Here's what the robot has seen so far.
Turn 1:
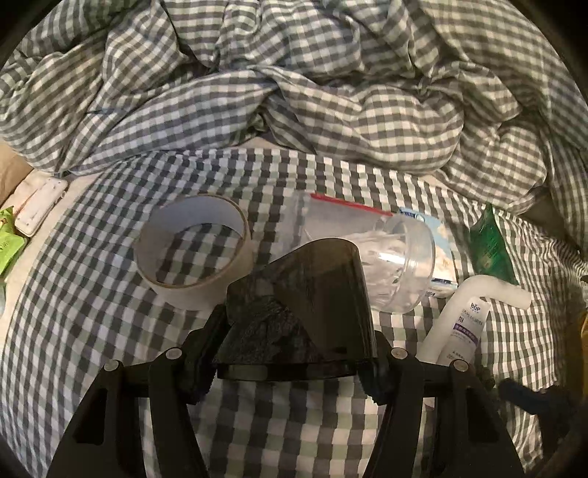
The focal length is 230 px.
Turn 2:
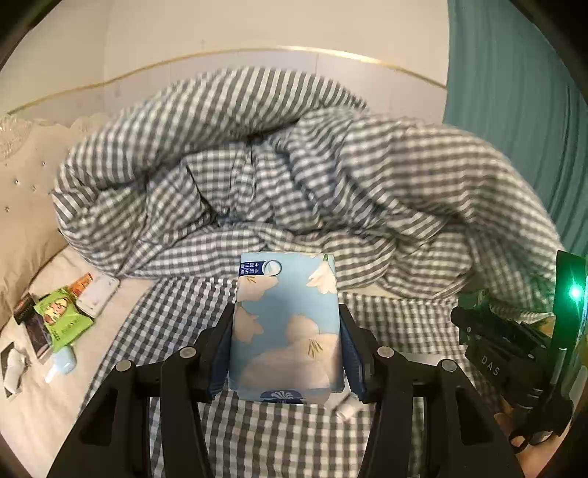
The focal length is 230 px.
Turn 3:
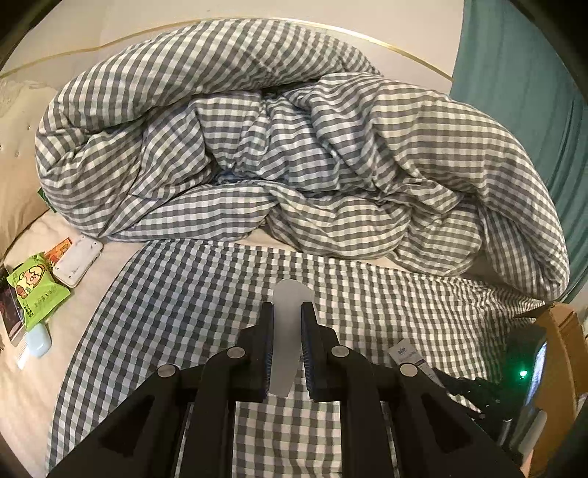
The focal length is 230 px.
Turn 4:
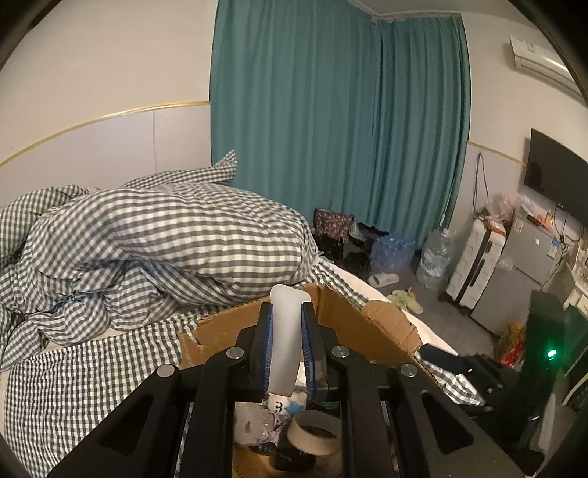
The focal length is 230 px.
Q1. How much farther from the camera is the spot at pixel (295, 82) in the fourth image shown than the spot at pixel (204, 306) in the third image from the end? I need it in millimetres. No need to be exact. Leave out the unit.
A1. 935

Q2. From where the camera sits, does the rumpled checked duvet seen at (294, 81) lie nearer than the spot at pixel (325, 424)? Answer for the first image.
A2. Nope.

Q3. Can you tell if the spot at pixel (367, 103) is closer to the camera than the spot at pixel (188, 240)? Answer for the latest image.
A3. Nope.

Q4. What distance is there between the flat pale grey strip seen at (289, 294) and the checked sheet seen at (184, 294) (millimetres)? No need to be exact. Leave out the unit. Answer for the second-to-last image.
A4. 209

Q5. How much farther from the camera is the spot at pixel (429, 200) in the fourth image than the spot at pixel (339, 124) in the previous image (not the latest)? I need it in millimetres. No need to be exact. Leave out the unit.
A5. 1424

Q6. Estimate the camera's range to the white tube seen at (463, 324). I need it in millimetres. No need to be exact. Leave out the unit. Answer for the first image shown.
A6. 129

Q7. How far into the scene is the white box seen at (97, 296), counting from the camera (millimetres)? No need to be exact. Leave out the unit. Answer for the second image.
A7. 335

